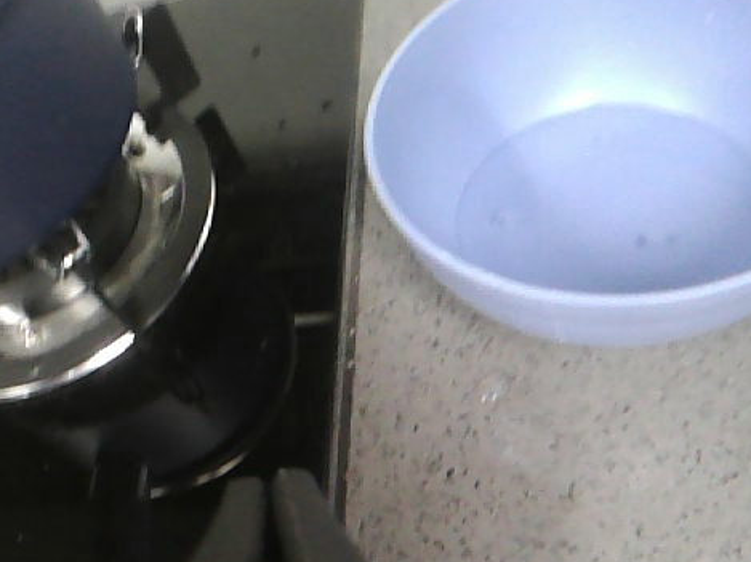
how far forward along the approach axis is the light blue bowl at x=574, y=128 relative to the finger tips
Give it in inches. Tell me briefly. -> It's 8.8 inches.
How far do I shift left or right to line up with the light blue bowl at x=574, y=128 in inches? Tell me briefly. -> I'd say 4.8 inches right.
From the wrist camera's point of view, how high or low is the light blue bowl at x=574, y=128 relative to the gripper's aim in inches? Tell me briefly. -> 1.2 inches up in the tool frame.
